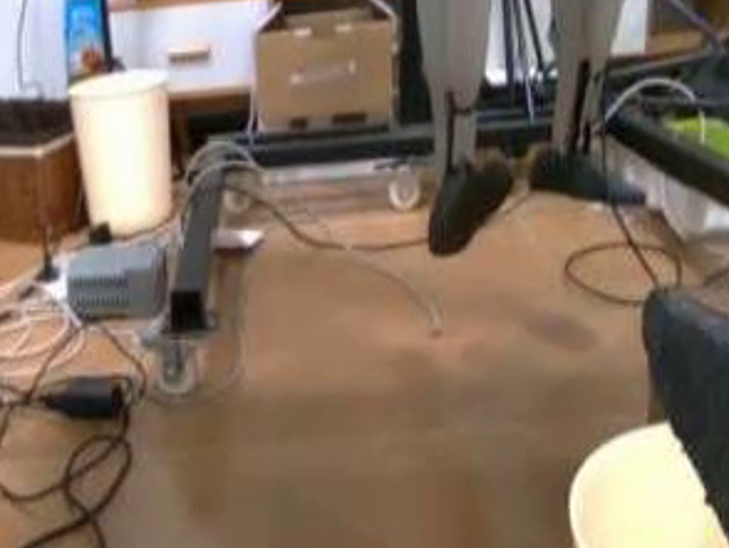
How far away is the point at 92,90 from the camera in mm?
1861

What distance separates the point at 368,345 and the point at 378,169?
0.813 meters

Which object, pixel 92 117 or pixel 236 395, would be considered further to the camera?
pixel 92 117

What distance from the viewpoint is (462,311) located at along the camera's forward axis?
1.483 m

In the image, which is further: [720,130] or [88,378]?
[720,130]

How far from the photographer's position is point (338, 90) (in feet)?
6.971

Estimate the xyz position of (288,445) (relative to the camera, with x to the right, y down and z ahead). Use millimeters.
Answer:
(-110, 183, 1146)

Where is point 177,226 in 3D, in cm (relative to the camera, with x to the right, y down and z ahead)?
(-45.3, -8.6, 190.3)

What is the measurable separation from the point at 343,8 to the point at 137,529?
1.530 metres

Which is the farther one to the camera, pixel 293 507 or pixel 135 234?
pixel 135 234

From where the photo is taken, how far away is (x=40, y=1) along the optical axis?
248.1 centimetres

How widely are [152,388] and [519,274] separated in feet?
2.396

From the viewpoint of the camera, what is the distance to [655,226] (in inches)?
69.88

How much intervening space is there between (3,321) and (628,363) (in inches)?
44.48

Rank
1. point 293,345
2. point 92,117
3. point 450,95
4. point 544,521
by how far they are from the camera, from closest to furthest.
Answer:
point 544,521 → point 450,95 → point 293,345 → point 92,117

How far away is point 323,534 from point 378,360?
0.387 m

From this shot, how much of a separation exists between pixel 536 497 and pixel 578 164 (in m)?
0.464

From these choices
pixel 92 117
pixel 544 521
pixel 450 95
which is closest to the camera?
pixel 544 521

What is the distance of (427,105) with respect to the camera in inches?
75.35

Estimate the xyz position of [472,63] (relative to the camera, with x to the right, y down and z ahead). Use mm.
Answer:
(144, -220, 1171)

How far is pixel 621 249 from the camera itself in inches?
66.37

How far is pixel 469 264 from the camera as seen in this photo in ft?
5.431

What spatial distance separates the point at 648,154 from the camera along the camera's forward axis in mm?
1813
